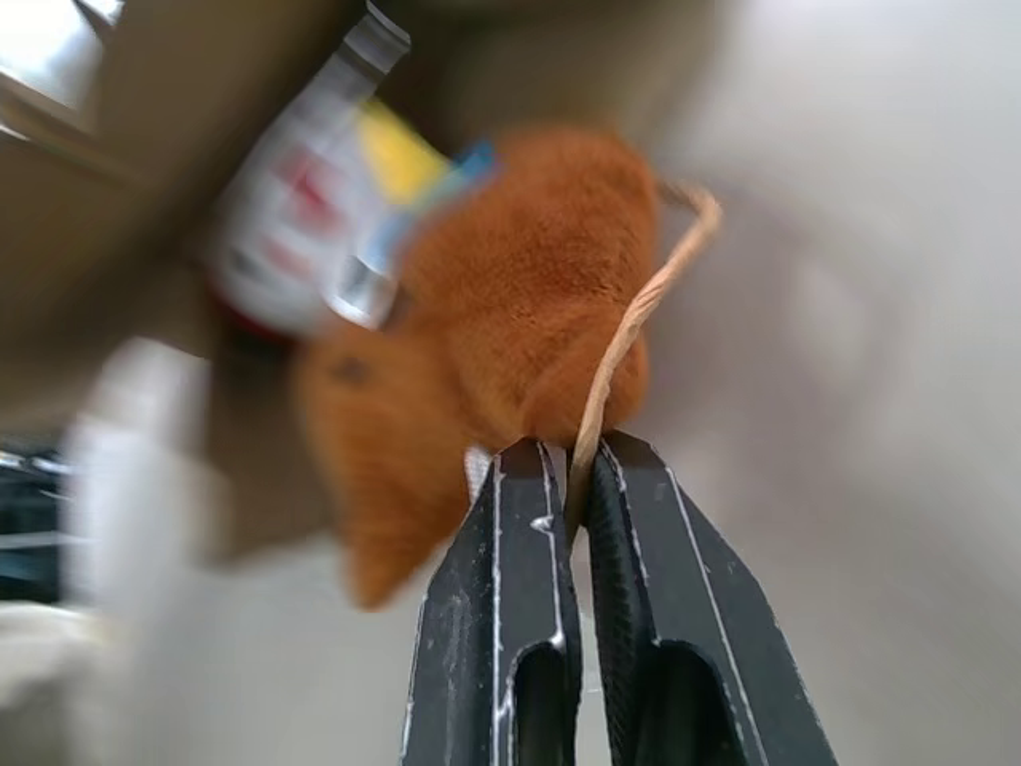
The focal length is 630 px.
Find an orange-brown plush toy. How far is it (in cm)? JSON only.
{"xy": [522, 275], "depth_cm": 10.7}
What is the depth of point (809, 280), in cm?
12.5
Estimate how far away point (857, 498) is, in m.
0.104
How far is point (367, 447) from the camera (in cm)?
12.5
